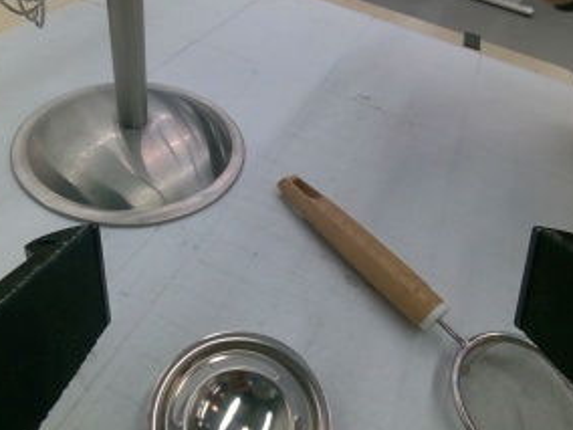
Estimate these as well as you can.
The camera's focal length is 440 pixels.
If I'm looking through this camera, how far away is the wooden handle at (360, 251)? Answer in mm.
241 mm
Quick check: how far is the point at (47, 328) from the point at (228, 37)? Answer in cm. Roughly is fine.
40 cm
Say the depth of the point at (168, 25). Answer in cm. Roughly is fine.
42 cm
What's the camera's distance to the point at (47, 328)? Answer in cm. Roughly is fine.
7 cm
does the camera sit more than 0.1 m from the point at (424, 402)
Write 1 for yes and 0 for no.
1
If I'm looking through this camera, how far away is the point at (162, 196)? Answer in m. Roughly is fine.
0.26 m
